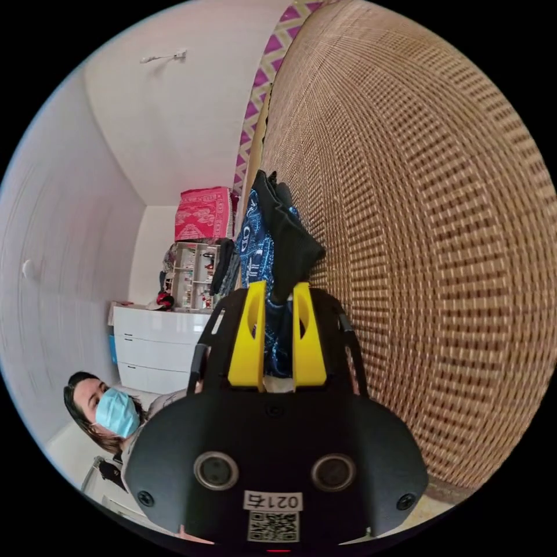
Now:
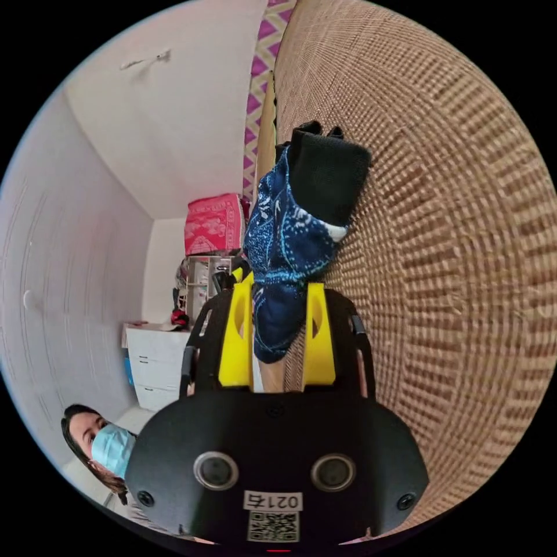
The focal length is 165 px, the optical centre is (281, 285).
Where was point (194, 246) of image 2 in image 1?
[184, 233]
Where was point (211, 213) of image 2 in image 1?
[202, 203]
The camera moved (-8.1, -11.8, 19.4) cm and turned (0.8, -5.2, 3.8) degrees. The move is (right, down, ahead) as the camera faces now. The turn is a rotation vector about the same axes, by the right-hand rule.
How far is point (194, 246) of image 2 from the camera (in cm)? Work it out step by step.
Same point in image 1: (184, 233)
Lens distortion: too large to triangulate
Depth by eye: about 231.3 cm
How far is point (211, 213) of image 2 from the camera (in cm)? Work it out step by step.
Same point in image 1: (202, 203)
Lens distortion: too large to triangulate
Depth by eye: about 230.2 cm
